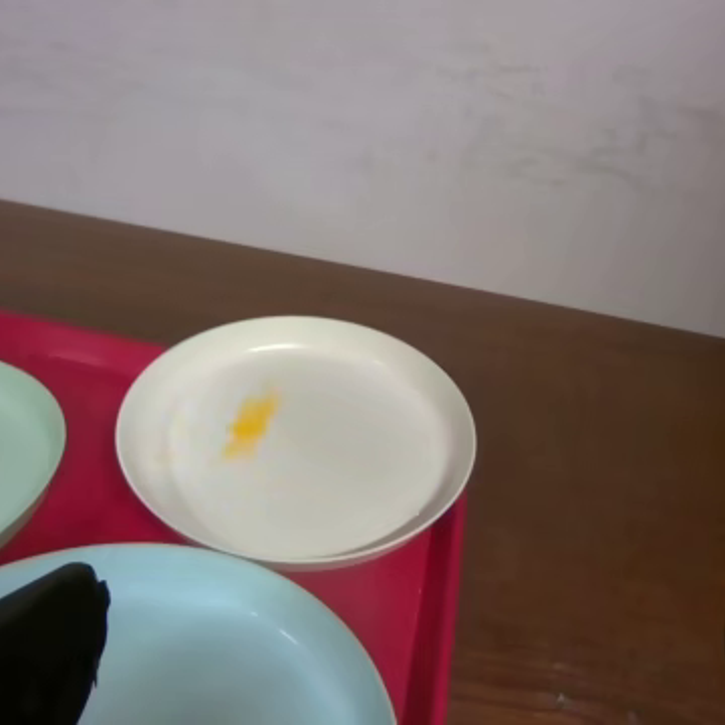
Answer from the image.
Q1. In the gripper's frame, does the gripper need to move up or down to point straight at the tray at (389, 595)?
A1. down

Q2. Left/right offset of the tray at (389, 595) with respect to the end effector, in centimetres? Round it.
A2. 1 centimetre left

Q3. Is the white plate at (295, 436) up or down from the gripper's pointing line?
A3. down

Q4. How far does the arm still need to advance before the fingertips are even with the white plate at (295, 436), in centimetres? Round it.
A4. 24 centimetres

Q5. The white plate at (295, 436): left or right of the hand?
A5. left

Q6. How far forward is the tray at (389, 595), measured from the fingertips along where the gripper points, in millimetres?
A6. 152 millimetres

